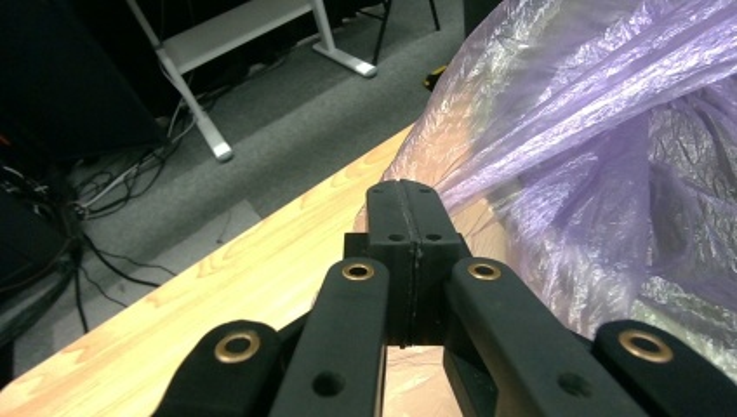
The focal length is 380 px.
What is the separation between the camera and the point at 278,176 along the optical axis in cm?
144.3

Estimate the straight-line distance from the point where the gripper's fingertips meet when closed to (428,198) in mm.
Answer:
13

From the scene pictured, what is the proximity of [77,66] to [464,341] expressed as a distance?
161.1 centimetres

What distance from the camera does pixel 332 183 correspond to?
0.415 metres

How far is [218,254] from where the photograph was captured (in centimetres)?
37.9

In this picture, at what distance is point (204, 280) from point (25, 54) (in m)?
1.396

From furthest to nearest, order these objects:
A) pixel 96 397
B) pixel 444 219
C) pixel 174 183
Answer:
pixel 174 183
pixel 96 397
pixel 444 219

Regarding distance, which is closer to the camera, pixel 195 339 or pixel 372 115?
pixel 195 339

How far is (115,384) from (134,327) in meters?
0.050

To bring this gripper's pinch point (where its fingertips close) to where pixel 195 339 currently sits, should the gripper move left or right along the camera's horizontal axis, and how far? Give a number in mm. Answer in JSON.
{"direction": "left", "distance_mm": 157}

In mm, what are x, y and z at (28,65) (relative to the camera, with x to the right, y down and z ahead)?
(-1125, -476, 1241)

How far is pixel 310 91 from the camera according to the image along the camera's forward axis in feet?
5.893

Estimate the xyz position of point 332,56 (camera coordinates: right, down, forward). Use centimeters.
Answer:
(-18.1, -77.4, 191.1)

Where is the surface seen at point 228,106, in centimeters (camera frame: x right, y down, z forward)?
(-68.4, -49.9, 184.0)

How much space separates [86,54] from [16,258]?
67.2 cm

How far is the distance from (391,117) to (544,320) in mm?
1541

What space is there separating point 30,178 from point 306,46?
140.4cm

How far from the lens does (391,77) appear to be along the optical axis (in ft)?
5.701

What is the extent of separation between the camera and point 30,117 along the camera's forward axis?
1.411 m

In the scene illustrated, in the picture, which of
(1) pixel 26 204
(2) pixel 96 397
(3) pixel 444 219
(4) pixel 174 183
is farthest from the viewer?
(4) pixel 174 183

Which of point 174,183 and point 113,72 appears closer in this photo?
point 113,72

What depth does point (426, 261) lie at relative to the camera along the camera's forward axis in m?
0.084

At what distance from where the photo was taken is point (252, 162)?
1529mm

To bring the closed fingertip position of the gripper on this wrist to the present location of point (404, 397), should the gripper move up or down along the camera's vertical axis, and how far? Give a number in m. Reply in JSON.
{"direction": "down", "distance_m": 0.123}

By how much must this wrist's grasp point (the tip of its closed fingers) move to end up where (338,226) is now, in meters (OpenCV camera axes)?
(-0.040, 0.010, 0.260)

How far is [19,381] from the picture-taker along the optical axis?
32.9 cm

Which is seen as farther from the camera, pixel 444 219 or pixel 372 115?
pixel 372 115
